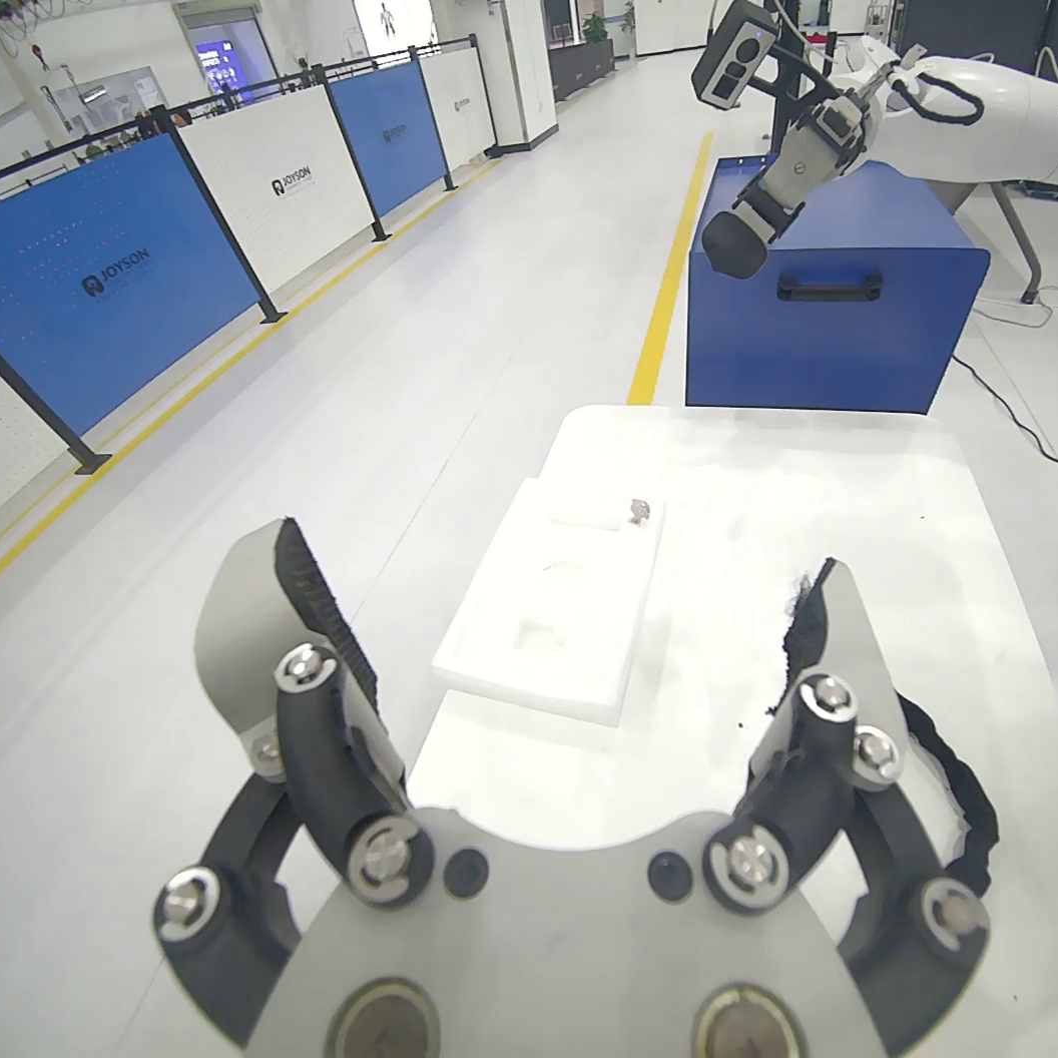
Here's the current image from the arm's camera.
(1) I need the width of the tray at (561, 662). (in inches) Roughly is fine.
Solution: 8 in
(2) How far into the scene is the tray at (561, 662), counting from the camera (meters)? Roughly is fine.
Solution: 0.49 m
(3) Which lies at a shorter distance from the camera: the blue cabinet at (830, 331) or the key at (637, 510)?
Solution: the key
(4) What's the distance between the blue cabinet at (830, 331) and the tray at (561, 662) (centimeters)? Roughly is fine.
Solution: 65 cm
